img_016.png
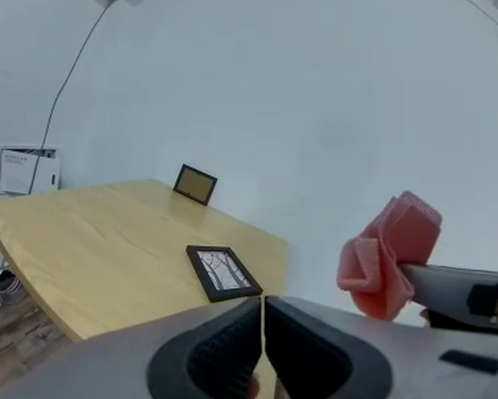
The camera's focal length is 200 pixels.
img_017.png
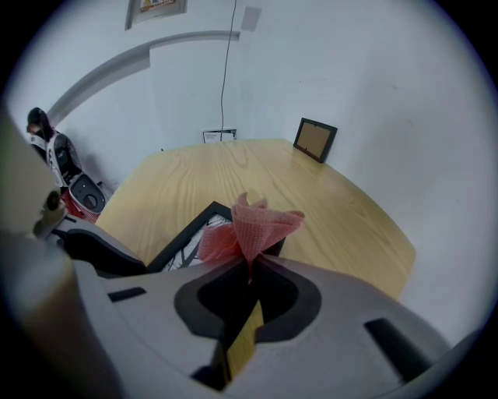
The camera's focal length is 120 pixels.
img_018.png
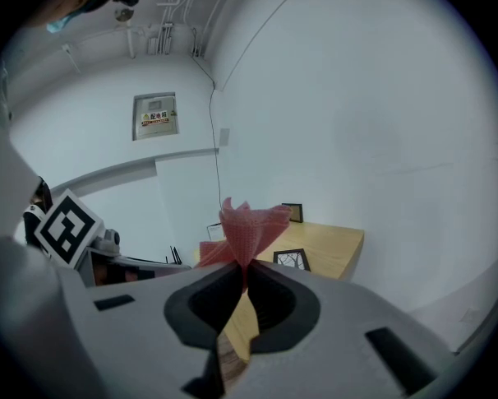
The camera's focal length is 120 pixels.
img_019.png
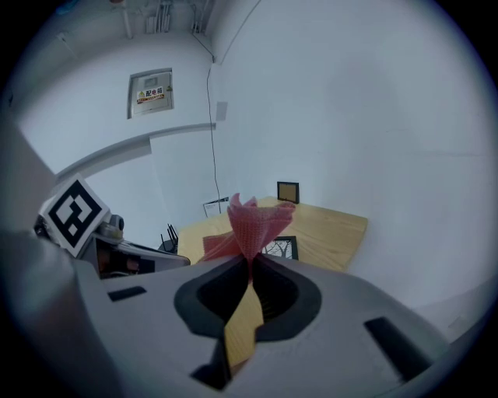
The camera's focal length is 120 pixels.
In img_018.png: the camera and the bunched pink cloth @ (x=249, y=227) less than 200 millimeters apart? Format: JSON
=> {"estimate": true}
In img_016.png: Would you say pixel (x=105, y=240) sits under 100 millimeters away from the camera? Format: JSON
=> {"estimate": false}
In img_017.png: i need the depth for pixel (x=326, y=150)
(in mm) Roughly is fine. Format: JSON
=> {"estimate_mm": 290}
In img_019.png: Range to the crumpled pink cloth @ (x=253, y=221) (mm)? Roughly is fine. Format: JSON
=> {"estimate_mm": 94}
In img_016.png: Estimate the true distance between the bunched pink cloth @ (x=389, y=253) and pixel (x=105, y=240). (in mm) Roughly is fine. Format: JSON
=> {"estimate_mm": 435}
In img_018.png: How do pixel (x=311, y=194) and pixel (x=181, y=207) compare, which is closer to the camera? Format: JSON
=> {"estimate": "pixel (x=311, y=194)"}
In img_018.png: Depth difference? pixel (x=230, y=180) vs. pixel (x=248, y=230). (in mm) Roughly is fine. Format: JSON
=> {"estimate_mm": 1263}
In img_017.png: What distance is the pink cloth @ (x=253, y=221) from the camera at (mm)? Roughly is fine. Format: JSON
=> {"estimate_mm": 93}
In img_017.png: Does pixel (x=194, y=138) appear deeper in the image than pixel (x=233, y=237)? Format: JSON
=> {"estimate": true}
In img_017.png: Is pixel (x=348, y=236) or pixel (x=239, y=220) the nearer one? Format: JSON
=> {"estimate": "pixel (x=239, y=220)"}
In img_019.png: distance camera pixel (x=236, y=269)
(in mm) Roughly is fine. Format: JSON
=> {"estimate_mm": 80}
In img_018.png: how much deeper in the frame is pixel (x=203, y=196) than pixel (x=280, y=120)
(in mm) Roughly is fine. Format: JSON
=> {"estimate_mm": 576}
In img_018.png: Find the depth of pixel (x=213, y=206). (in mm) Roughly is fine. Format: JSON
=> {"estimate_mm": 1278}
